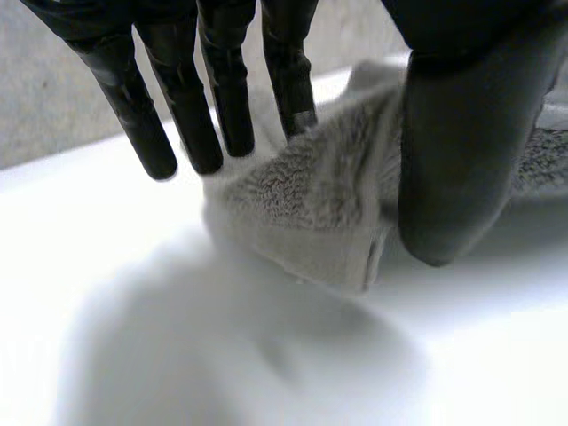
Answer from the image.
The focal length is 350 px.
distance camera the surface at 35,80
approximately 0.508 m

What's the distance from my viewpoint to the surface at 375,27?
approximately 0.859 m

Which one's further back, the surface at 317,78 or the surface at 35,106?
the surface at 317,78

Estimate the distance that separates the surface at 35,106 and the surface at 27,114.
approximately 0.017 m

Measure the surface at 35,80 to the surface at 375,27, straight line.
approximately 0.739 m

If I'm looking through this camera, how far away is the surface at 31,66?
approximately 0.500 m

